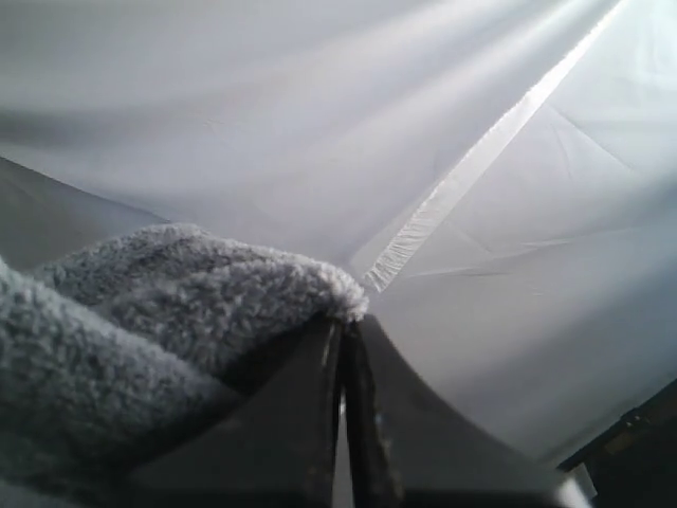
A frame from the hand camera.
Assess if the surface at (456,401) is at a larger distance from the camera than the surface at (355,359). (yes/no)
Yes.
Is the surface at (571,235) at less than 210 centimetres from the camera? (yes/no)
Yes.
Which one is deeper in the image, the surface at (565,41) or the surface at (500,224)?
My answer is the surface at (500,224).
